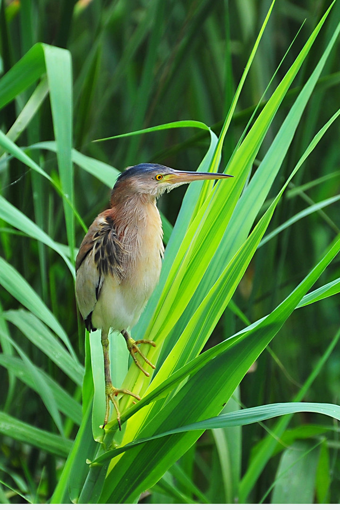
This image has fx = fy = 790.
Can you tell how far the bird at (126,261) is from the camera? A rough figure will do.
0.70 metres

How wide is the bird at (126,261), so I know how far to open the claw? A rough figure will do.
0.07 metres

